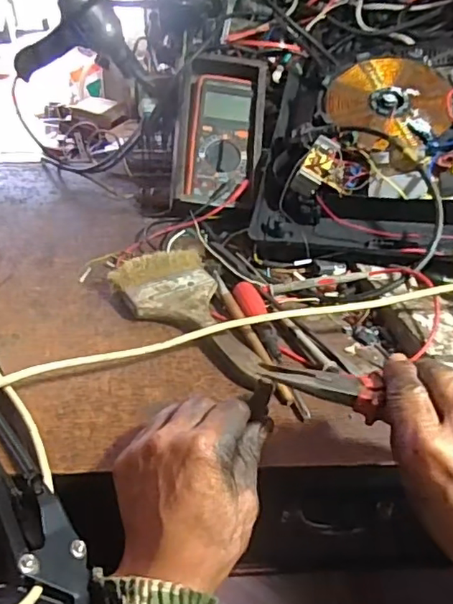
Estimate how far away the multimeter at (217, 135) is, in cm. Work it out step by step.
Edge pixels: (218, 76), (206, 202)
Physical span across the view ≈ 16.0 cm
Apparent span = √((218 - 206)² + (202 - 76)²) = 127 px
Focal length ≈ 550 px
Distance = focal length × physical span / apparent span = 550 × 16.0 / 127 = 69.3 cm
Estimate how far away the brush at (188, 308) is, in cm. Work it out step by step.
Edge pixels: (158, 251), (247, 389)
Physical span across the view ≈ 15.1 cm
Apparent span = √((247 - 158)² + (389 - 251)²) = 164 px
Distance = focal length × physical span / apparent span = 550 × 15.1 / 164 = 50.6 cm
